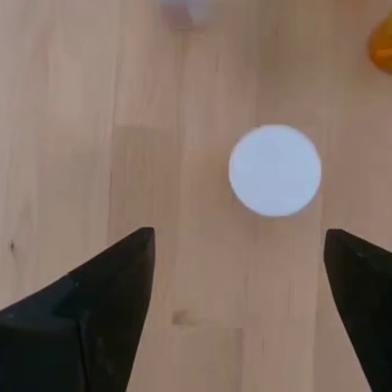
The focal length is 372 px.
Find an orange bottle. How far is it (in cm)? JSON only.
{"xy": [274, 169], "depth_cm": 17.5}
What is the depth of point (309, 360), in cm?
23.1
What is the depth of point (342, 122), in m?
0.237
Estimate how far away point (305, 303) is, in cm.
23.3
